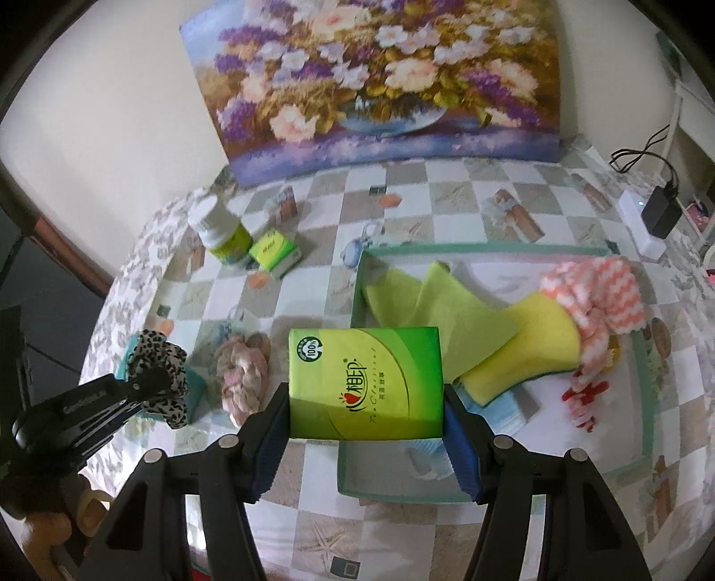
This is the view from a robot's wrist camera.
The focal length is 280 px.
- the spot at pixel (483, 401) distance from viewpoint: 17.4 centimetres
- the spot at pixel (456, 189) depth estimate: 33.1 centimetres
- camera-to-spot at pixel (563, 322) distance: 16.4 centimetres
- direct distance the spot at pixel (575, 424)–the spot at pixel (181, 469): 27.5 centimetres
